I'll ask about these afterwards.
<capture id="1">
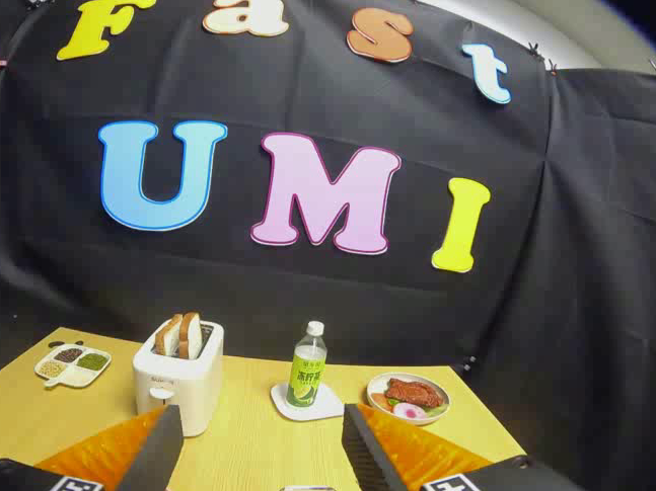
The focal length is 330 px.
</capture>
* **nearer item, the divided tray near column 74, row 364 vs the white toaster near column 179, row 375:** The white toaster
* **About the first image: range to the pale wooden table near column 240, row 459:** 42.0 centimetres
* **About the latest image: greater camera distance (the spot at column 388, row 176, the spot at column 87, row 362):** The spot at column 388, row 176
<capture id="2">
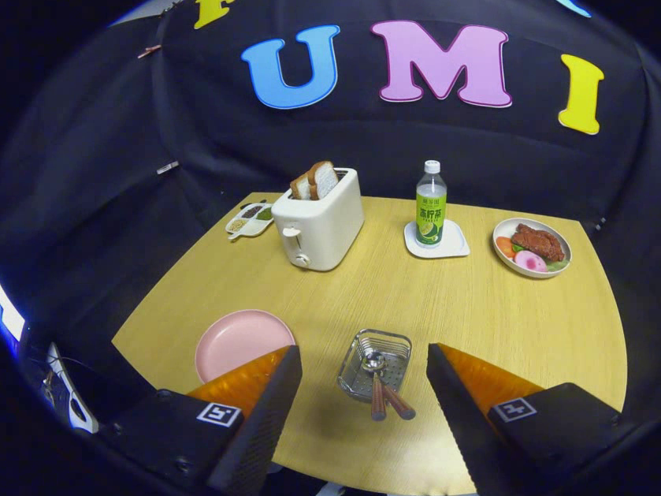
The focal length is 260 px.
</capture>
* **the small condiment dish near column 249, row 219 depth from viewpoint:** 79.9 centimetres
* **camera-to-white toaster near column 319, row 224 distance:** 47.4 centimetres
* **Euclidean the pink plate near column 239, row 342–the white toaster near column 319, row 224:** 29.4 centimetres
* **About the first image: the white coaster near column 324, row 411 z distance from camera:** 59.1 centimetres
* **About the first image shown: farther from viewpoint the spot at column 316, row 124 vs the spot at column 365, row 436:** The spot at column 316, row 124
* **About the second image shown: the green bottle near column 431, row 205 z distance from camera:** 46.6 centimetres
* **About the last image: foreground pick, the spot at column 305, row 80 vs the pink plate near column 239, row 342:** The pink plate near column 239, row 342
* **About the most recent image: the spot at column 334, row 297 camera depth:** 49.5 centimetres
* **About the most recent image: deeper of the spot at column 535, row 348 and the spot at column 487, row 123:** The spot at column 487, row 123
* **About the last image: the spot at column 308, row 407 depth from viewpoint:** 31.2 centimetres
